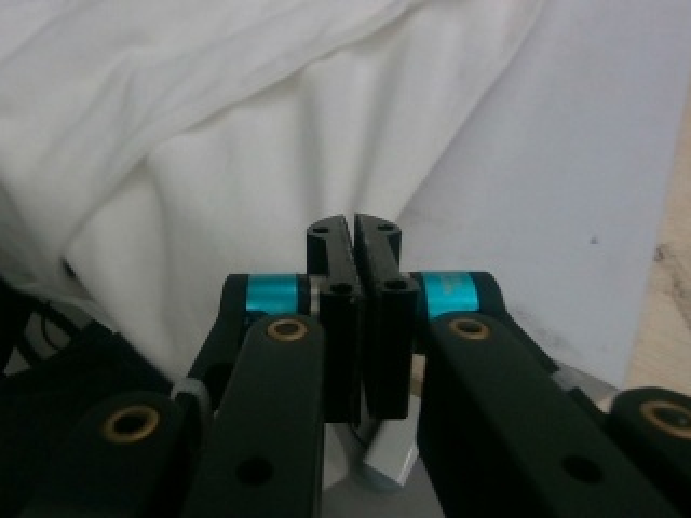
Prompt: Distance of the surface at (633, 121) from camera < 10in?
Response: Yes.

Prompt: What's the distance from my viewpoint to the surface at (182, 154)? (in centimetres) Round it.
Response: About 16cm.

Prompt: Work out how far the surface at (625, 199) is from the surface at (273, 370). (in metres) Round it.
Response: About 0.14m.

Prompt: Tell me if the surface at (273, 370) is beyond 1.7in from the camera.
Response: Yes.

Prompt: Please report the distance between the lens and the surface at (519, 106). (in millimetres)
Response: About 179mm.

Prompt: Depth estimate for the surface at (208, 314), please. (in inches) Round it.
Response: About 6in.

